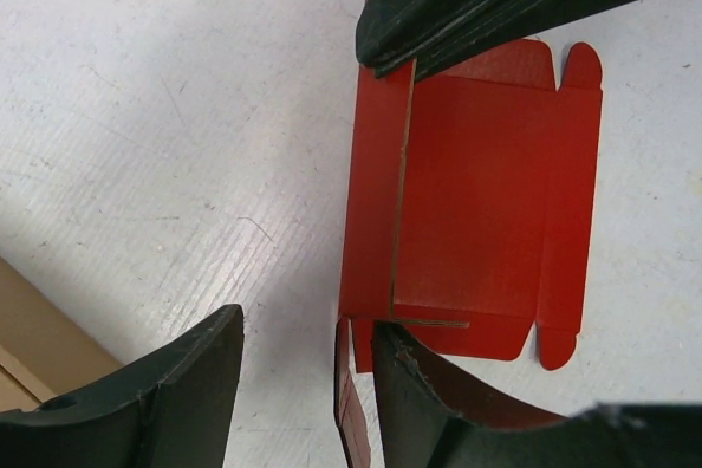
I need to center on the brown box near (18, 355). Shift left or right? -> left
